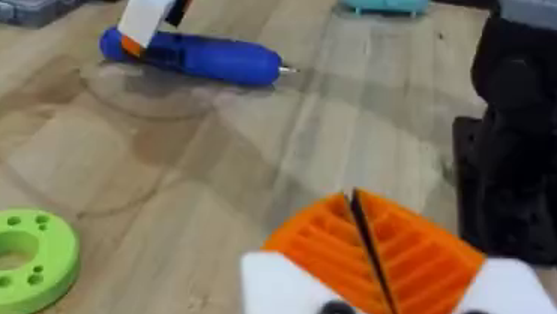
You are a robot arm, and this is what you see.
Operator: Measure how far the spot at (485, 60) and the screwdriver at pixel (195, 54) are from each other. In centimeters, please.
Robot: 29.2 cm or so.
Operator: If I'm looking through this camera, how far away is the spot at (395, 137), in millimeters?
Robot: Somewhere near 560 mm.
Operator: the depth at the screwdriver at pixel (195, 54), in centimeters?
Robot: That's 59.0 cm.
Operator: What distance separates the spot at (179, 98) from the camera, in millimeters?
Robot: About 574 mm.
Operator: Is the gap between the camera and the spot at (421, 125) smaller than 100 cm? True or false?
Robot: True.
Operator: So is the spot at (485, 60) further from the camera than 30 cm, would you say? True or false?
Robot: True.
